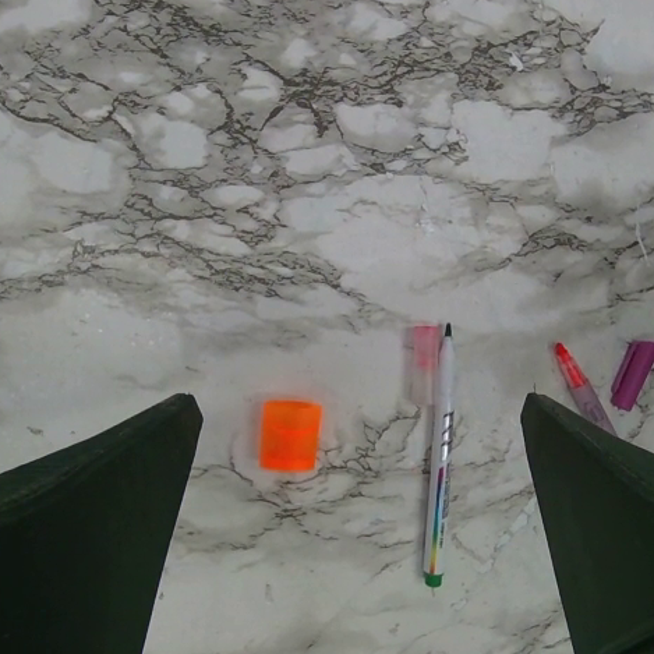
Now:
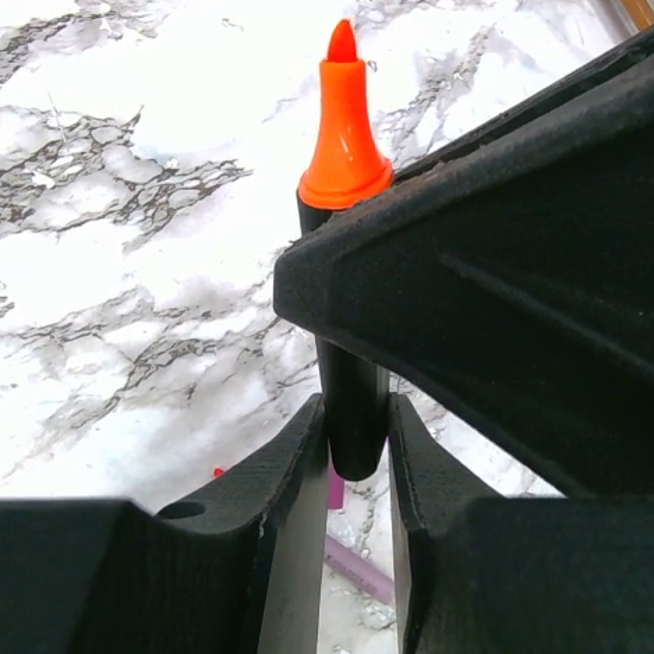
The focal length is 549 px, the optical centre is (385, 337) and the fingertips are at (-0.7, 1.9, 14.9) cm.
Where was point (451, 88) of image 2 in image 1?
out of view
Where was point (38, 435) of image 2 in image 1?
[453, 266]
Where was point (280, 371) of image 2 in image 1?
[622, 287]
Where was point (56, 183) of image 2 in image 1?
[524, 68]
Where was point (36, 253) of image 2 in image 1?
[494, 122]
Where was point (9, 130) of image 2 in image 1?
[506, 10]
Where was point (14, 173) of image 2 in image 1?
[499, 49]
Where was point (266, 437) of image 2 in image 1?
[594, 333]
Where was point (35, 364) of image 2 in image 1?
[467, 211]
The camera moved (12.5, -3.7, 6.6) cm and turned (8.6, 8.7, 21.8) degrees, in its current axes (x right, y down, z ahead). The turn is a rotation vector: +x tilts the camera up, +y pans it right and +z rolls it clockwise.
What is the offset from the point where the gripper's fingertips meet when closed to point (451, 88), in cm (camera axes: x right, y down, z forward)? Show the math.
In image 1: out of view, so can't triangulate
Depth by eye ≈ 33.6 cm
Right of the camera ≈ 4.1 cm
Down from the camera ≈ -15.4 cm
Offset = (right, down, depth) - fingertips = (4.1, -15.4, 33.6) - (-0.7, 1.9, 14.9) = (4.8, -17.3, 18.7) cm
Would the fingertips close on that exact spot? no
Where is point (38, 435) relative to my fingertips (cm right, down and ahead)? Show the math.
In image 1: (453, 266)
Lens distortion: small
Without the rotation = (453, 266) rotated by (-8.6, -8.7, -21.8) degrees = (356, 343)
Shift in x = 356 - 38 = 318 px
Pixels from centre = 356 - 385 = -29 px
Depth = (focal length × move right - pixels from centre × move ahead) / shift = (549 × 12.5 - (-29) × 6.6) / 318 = (6862.5 - (-191.4)) / 318 = 7053.9 / 318 = 22.2 cm
Right of the camera ≈ -14.2 cm
Down from the camera ≈ 4.0 cm
Offset = (right, down, depth) - fingertips = (-14.2, 4.0, 22.2) - (-0.7, 1.9, 14.9) = (-13.5, 2.1, 7.3) cm
Would the fingertips close on that exact spot? no
